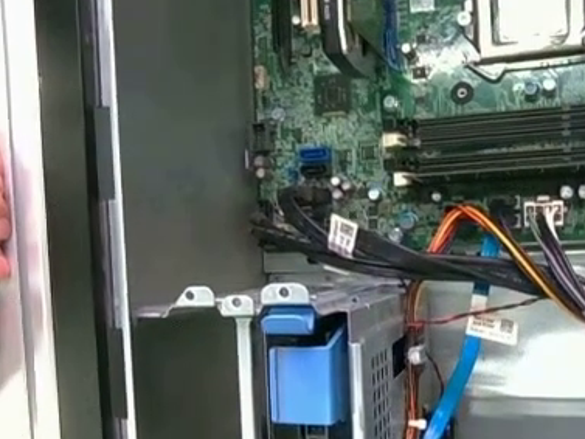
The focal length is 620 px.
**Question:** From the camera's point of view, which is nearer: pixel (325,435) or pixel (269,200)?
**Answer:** pixel (325,435)

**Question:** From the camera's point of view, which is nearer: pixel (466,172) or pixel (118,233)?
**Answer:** pixel (118,233)

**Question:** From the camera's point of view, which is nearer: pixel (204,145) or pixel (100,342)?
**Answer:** pixel (100,342)

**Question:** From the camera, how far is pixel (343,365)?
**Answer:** roughly 21.1 centimetres

